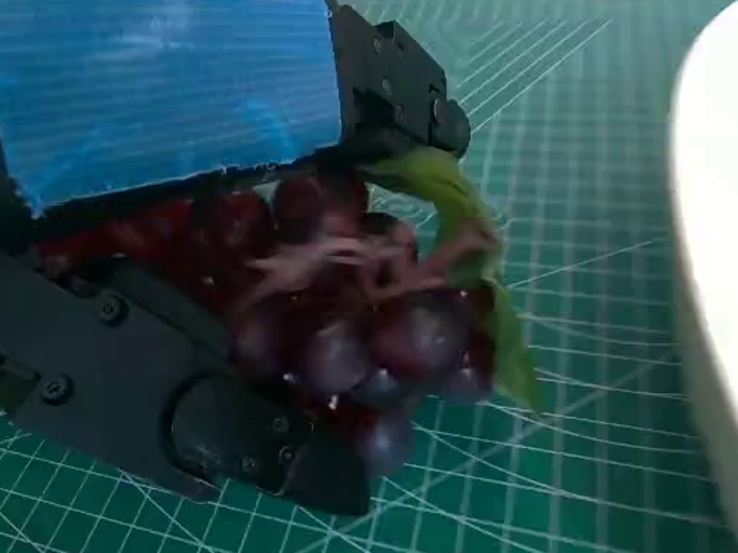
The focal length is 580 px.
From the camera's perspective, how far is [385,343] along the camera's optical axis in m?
0.106

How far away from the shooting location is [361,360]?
0.105m

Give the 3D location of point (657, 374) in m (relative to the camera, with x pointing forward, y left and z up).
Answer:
(0.145, -0.071, -0.024)

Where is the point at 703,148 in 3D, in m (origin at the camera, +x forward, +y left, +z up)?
(0.118, -0.067, 0.026)

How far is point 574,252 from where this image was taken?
0.176 meters

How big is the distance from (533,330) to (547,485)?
43 mm

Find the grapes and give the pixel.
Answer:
[351, 311]

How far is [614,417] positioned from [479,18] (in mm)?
225

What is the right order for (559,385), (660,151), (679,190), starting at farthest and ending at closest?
(660,151) > (559,385) > (679,190)

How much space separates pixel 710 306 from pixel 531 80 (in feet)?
0.593

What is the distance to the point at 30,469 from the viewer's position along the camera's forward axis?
149mm

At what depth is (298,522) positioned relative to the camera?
13.1 centimetres

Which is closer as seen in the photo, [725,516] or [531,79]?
[725,516]

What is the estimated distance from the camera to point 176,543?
131mm

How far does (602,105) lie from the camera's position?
22.7 cm

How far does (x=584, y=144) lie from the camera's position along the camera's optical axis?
0.212m

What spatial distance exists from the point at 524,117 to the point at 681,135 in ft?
0.394

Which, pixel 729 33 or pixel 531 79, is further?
pixel 531 79
